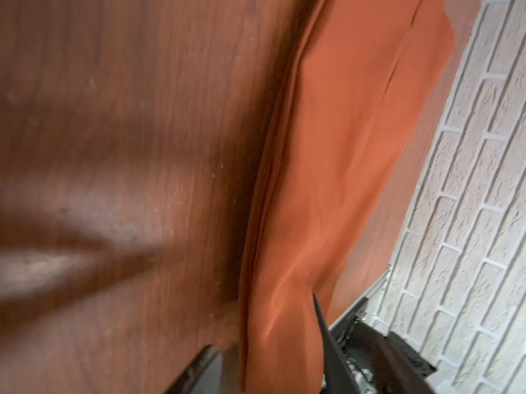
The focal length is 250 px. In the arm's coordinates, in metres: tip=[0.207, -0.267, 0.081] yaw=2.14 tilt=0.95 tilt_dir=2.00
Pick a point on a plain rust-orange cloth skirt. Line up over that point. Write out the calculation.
Plain rust-orange cloth skirt: pixel (374, 48)
Going straight down, the gripper lands at: (192, 268)
Gap right in the image ≈ 0.150 m
Gap up in the image ≈ 0.087 m
Image right, in the arm's axes = (cos(yaw), sin(yaw)) = (cos(2.14), sin(2.14)) = (-0.539, 0.842)
Image up, in the arm's axes = (-sin(yaw), cos(yaw)) = (-0.842, -0.539)
Move = gap right × image right + gap up × image up = 0.150 × (-0.539, 0.842) + 0.087 × (-0.842, -0.539) = (-0.154, 0.079) m
Goal = tip + move = (0.207, -0.267) + (-0.154, 0.079) = (0.053, -0.188) m
Distance to move = √((-0.154)² + 0.079²) = 0.173 m
Lined up to begin with (within 0.02 m)? 0.173 ≥ 0.02, so no
